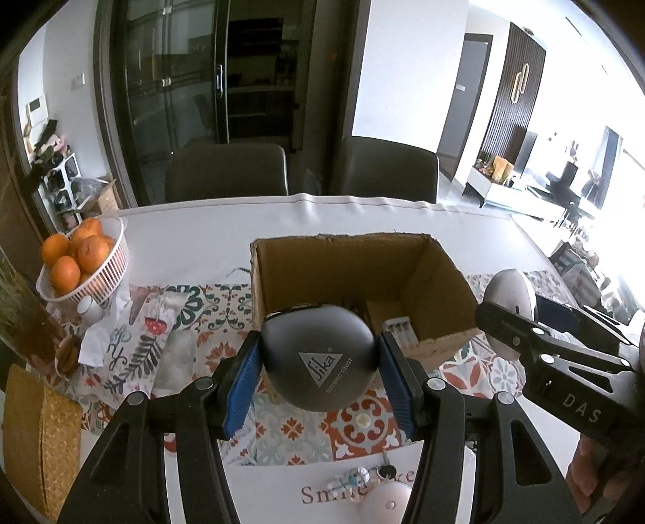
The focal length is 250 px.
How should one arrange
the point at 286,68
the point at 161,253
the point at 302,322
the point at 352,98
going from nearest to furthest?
the point at 302,322
the point at 161,253
the point at 352,98
the point at 286,68

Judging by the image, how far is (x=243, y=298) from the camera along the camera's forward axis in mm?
398

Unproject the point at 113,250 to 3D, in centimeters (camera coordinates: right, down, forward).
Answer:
(-38.3, -4.3, 33.9)

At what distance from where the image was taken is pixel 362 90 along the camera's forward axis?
1050 millimetres

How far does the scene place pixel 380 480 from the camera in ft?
0.71

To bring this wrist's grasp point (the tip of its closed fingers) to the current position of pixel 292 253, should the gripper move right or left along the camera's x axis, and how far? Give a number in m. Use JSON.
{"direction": "left", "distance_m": 0.031}

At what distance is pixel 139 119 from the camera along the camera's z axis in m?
1.01

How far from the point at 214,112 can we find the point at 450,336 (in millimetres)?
1546

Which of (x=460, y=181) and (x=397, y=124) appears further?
(x=460, y=181)

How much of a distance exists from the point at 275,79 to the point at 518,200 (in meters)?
3.27

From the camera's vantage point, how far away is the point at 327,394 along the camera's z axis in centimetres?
10.5

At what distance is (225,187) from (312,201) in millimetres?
246

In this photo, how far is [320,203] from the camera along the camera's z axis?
0.61 metres

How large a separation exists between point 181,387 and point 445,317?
373 mm

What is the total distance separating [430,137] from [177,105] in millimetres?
1580

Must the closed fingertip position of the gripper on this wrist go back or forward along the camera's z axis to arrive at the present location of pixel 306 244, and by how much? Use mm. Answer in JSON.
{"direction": "forward", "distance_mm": 146}

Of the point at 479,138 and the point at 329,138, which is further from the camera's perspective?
the point at 479,138

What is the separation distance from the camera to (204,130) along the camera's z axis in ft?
3.94

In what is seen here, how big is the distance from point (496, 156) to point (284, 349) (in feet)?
9.90

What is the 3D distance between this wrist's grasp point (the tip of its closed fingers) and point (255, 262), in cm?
14.1

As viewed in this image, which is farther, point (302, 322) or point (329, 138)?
point (329, 138)

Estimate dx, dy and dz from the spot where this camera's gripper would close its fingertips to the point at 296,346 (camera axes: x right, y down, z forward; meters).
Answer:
(-0.010, -0.004, -0.026)

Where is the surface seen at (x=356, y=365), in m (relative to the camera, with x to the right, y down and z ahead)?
(0.016, 0.041, 0.105)

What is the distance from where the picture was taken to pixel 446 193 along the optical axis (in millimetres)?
2484

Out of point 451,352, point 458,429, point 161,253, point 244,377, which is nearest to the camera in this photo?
point 458,429

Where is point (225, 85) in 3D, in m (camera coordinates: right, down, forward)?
(-0.528, -1.057, 1.013)

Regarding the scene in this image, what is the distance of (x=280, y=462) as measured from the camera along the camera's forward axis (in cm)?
23.5
